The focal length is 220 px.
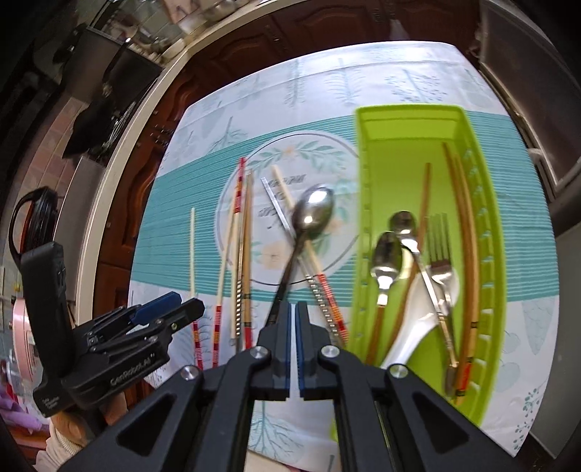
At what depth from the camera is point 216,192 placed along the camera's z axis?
30.7 cm

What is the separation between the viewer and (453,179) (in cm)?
16.8

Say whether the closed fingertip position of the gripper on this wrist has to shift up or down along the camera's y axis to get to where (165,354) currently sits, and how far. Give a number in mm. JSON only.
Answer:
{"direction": "down", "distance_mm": 34}

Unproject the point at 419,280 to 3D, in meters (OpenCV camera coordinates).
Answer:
(0.105, 0.025, 0.160)

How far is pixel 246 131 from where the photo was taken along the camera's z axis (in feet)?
1.050

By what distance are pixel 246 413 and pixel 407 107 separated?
25.4 cm

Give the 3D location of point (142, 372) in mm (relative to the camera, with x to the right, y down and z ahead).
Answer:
(-95, 78, 102)

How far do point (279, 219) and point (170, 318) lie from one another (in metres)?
0.153

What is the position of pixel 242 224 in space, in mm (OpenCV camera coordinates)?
(-60, -32, 265)

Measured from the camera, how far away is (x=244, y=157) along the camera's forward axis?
0.301m

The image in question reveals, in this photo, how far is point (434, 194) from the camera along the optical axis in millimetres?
176

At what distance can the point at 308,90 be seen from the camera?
289mm

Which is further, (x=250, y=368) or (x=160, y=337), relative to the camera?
(x=160, y=337)

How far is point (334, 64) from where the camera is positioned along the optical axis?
28.5 cm

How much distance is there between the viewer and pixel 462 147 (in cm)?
15.7

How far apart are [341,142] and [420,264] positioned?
0.166 m

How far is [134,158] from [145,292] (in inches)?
15.03

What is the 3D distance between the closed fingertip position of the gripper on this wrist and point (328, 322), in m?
0.080

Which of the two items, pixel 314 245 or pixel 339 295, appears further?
pixel 314 245

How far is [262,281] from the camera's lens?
236mm

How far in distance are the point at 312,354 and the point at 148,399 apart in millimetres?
62

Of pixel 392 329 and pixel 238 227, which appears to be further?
pixel 238 227

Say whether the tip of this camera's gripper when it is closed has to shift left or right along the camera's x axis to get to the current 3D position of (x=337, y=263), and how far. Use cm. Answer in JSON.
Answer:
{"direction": "right", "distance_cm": 4.3}

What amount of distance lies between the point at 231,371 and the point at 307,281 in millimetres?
154

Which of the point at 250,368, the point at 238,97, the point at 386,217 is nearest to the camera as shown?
the point at 250,368

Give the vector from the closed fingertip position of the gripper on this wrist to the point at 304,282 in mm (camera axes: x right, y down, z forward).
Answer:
(12, -5, 87)

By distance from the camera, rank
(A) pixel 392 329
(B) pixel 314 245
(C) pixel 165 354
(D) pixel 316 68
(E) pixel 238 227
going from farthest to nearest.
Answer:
(D) pixel 316 68 > (E) pixel 238 227 > (B) pixel 314 245 > (A) pixel 392 329 > (C) pixel 165 354
